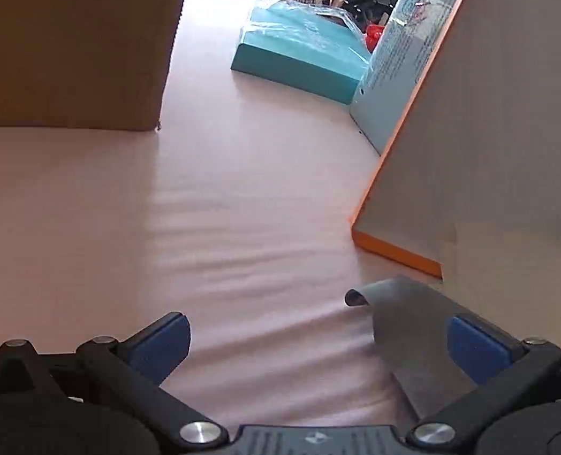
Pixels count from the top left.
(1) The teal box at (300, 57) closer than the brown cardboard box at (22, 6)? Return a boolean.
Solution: false
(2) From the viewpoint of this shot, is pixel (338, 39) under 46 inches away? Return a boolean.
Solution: true
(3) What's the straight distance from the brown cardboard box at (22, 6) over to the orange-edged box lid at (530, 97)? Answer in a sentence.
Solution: distance from the brown cardboard box at (22, 6) to the orange-edged box lid at (530, 97) is roughly 13.5 inches
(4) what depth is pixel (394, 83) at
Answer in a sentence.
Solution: Pixel (394, 83) is at a depth of 14.5 inches.
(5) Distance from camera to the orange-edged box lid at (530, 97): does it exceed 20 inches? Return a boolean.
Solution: false
